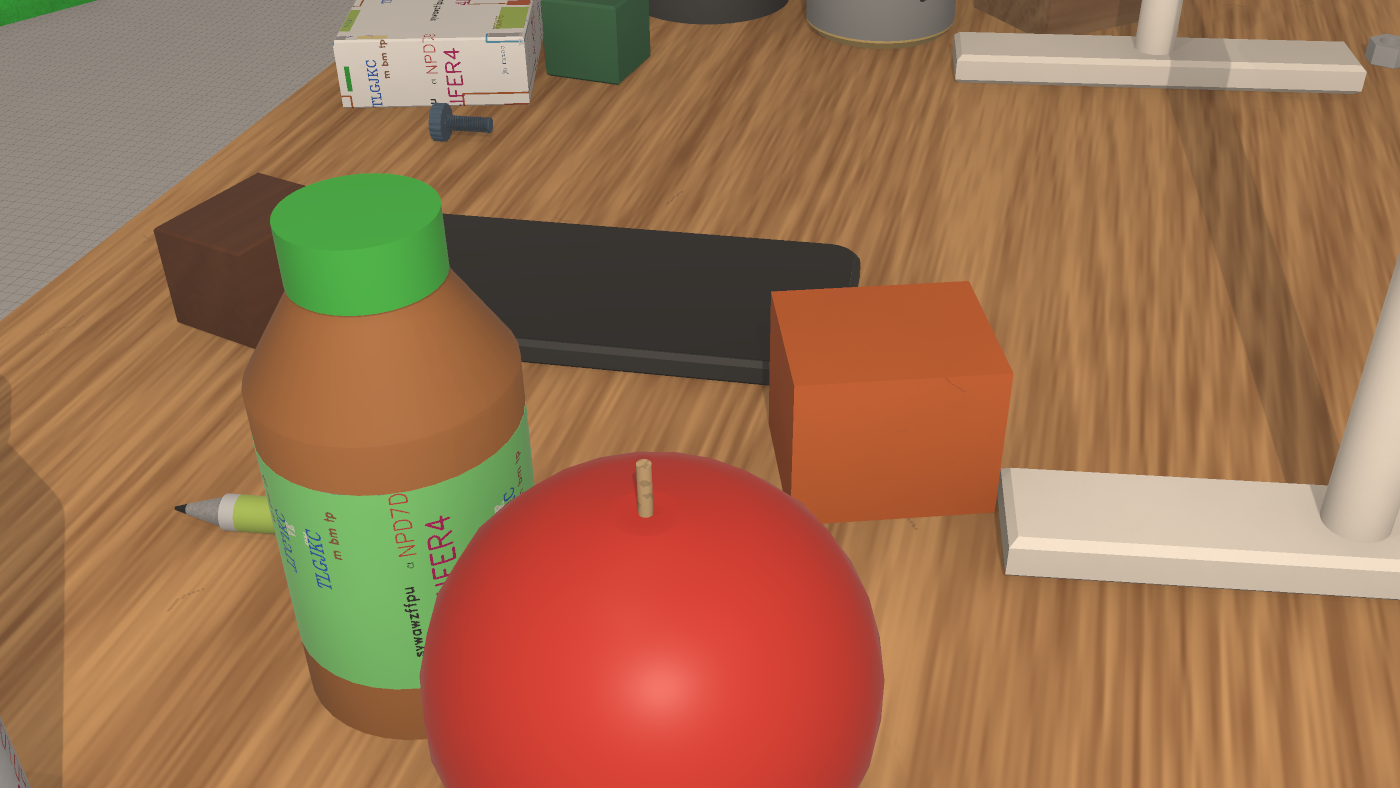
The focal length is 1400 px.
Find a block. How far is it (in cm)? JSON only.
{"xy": [887, 401], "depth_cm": 32.6}
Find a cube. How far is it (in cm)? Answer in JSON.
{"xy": [595, 38], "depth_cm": 56.9}
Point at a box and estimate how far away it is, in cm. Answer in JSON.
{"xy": [438, 52], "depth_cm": 54.9}
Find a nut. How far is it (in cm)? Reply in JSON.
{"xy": [1384, 51], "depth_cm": 58.0}
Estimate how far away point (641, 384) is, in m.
0.397
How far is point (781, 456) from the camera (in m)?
0.354
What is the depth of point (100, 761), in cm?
28.6
